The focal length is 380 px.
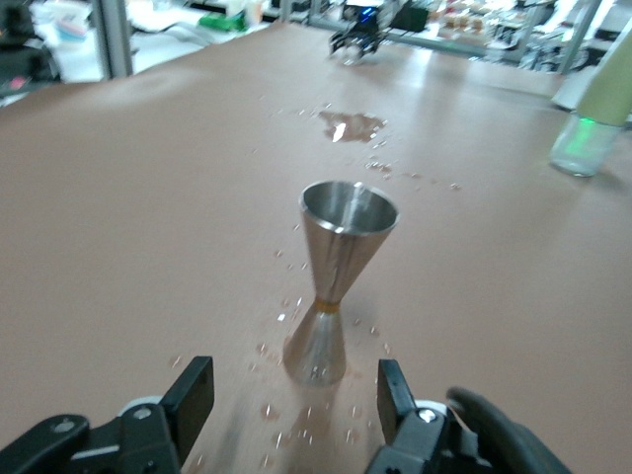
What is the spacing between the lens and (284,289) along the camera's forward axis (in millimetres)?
296

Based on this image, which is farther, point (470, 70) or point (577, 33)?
point (577, 33)

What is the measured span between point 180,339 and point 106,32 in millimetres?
569

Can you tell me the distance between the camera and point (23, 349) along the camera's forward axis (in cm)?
22.3

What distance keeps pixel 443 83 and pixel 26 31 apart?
3.067ft

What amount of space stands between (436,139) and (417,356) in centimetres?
48.1

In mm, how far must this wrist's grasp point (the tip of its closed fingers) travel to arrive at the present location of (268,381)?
72

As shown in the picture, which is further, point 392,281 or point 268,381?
point 392,281

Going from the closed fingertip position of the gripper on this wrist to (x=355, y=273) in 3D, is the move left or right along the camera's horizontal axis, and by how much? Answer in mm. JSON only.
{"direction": "right", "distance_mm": 28}

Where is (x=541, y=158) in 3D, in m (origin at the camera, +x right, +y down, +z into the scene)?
(0.380, -0.142, 0.649)

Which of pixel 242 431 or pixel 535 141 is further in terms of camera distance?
pixel 535 141

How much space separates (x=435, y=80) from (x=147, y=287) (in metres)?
1.036

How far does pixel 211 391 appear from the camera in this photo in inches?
6.10

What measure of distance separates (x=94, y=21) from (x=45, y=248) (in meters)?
0.466

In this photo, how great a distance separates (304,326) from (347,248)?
8.3 cm

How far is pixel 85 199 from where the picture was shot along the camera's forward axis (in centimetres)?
35.6

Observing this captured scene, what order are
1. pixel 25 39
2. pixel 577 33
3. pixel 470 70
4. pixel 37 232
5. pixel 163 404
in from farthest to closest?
pixel 577 33, pixel 470 70, pixel 25 39, pixel 37 232, pixel 163 404

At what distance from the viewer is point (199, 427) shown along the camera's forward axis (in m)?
0.138

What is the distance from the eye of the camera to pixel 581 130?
58.3 cm

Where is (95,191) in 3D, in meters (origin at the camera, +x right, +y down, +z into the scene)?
(-0.218, -0.049, 0.371)

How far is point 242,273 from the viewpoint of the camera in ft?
1.001

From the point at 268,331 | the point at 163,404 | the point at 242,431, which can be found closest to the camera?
the point at 163,404

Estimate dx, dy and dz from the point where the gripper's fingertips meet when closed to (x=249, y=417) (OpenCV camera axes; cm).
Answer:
(-2.8, 3.5, 4.6)

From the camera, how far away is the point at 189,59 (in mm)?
865

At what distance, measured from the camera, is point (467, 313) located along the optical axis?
0.304 meters

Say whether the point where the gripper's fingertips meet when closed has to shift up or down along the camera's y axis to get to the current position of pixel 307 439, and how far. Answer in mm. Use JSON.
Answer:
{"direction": "down", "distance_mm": 44}

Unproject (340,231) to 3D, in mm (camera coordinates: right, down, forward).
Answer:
(9, -4, 163)
